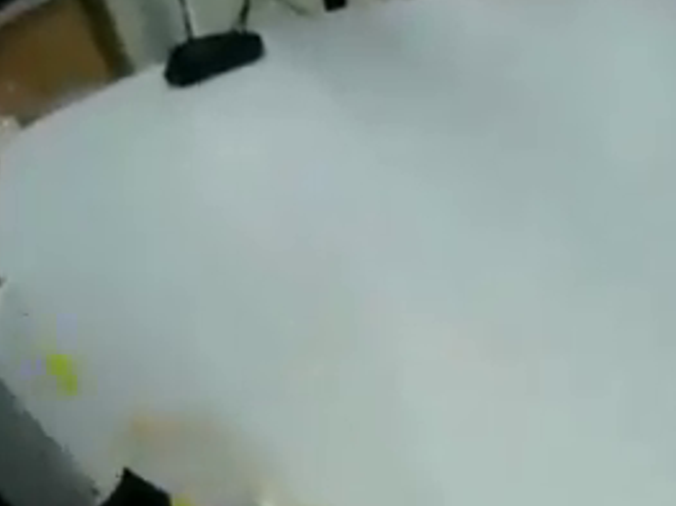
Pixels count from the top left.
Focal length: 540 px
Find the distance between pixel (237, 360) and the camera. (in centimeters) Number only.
26.0
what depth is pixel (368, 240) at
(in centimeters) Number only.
30.7
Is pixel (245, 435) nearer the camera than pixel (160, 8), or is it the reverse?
pixel (245, 435)
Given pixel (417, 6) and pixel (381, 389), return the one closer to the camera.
pixel (381, 389)
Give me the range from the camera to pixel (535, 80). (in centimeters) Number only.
42.6
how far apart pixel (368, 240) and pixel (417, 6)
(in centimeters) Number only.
40.0
